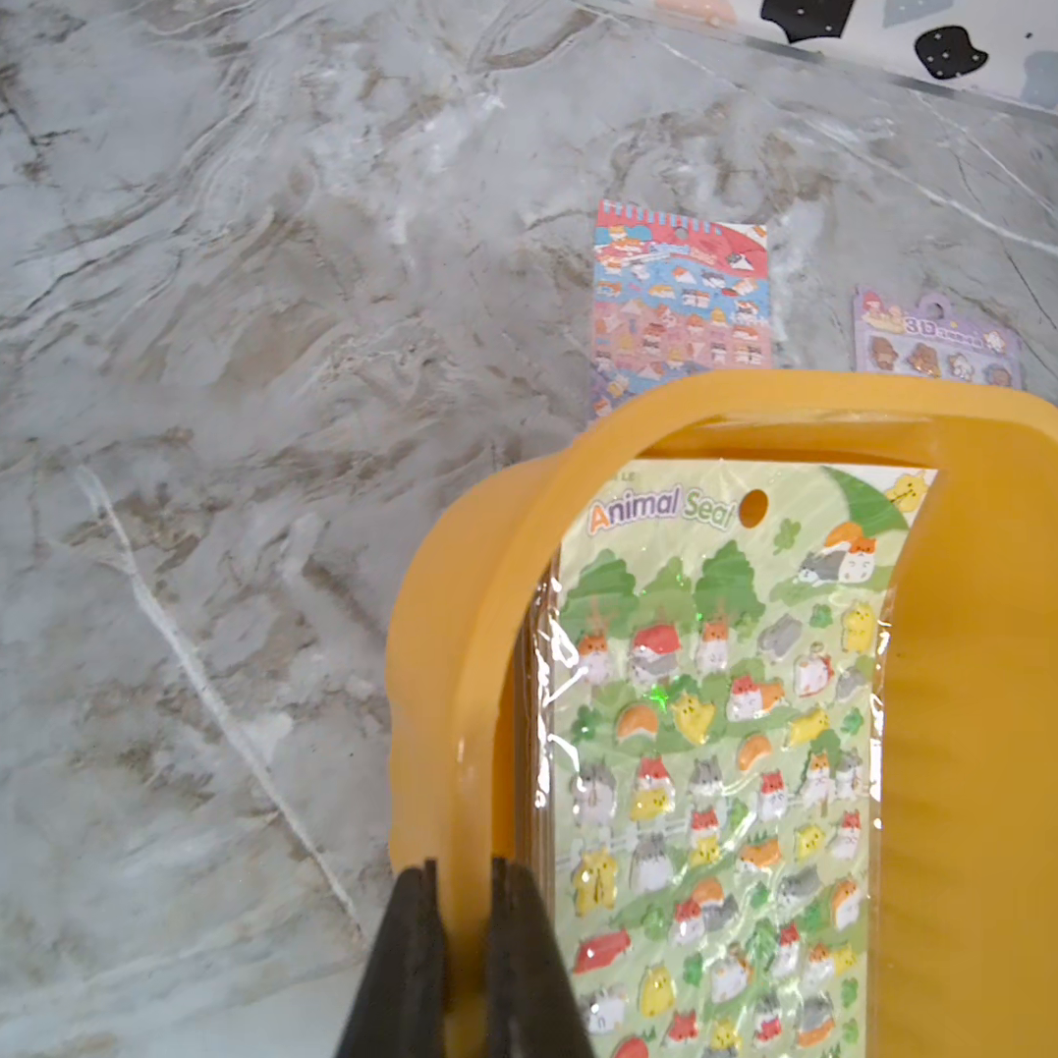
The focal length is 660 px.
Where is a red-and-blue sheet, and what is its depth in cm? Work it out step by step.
Position in the image: (684, 302)
Edges: (593, 308), (771, 303)
Size in pixels = √((771 − 593)² + (308 − 303)²) = 178 px
Actual size ≈ 9.5 cm
Depth = focal length × actual size / size in pixels = 660 × 9.5 / 178 = 35.2 cm
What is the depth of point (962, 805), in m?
0.162
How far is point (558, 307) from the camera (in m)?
0.327
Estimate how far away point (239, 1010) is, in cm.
22.6
